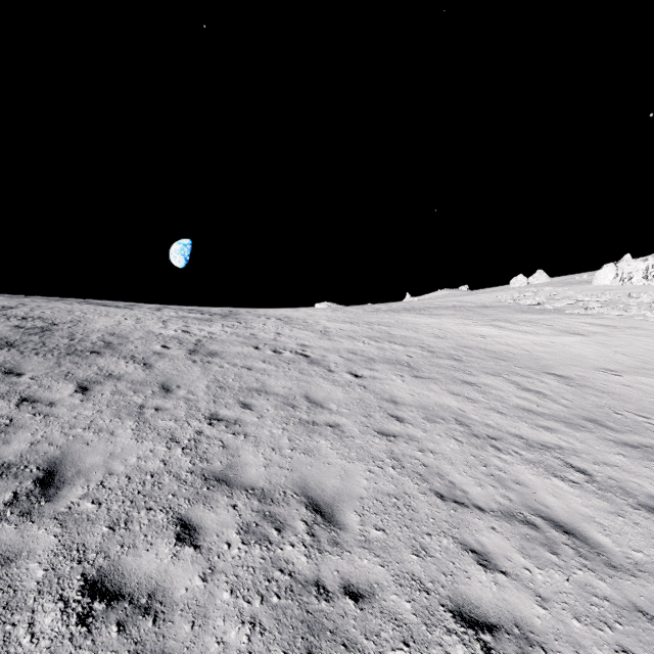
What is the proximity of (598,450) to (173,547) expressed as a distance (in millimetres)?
9599

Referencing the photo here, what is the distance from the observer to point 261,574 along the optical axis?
398 cm

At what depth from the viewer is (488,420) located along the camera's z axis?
9.30 m

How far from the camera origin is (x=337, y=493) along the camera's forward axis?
18.4 feet

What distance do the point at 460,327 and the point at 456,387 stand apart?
12141mm

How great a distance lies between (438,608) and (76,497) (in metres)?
5.11

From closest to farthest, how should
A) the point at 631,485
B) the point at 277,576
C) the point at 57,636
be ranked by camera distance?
the point at 57,636 < the point at 277,576 < the point at 631,485

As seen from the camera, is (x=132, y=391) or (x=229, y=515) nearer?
(x=229, y=515)

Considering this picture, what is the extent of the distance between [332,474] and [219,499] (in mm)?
2043

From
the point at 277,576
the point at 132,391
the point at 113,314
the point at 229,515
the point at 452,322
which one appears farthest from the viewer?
the point at 452,322

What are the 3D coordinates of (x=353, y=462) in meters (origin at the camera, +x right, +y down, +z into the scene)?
(0.52, 2.72, 6.58)

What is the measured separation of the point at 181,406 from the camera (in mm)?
8031

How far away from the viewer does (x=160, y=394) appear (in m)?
8.61

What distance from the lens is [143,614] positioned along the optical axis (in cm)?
335

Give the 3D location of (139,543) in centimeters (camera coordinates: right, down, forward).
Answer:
(-239, 275, 416)

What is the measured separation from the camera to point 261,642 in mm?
3264

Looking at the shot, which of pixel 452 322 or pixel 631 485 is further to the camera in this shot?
pixel 452 322

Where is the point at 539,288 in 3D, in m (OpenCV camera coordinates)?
(24.99, -4.52, 38.53)

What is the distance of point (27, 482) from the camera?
4.90m

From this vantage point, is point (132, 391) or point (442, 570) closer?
point (442, 570)

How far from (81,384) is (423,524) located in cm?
892

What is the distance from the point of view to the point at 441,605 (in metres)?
3.90

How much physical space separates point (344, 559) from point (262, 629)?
52.4 inches
